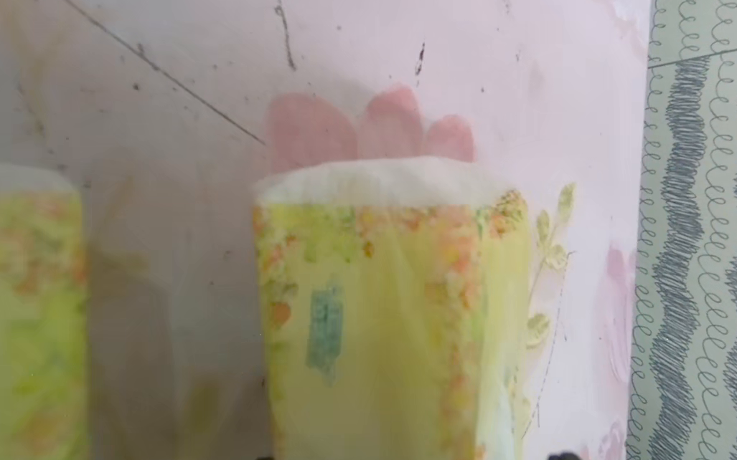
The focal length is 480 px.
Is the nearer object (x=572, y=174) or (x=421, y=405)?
(x=421, y=405)

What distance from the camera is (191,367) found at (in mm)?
131

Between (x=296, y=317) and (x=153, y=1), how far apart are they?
8.4 centimetres

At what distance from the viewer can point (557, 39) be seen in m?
0.25

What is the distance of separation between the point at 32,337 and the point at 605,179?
0.31 m

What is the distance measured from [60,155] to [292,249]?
6.0cm

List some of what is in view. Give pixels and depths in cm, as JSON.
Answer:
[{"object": "yellow-green pack", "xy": [385, 312], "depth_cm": 8.3}]

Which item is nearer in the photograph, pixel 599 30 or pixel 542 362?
pixel 542 362

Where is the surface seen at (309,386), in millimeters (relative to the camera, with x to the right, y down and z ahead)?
(-10, 25, 85)

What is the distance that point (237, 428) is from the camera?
0.14 m

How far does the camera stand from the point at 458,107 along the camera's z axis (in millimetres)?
198

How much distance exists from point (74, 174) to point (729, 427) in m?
0.44

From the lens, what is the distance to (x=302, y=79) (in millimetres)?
148

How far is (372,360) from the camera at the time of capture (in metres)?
0.08

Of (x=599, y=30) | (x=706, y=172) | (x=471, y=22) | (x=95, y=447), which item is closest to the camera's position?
(x=95, y=447)

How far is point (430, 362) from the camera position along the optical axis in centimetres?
8.0

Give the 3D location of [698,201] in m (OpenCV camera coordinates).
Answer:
(0.279, -0.022, 0.379)

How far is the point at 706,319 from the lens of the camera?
36.7 cm
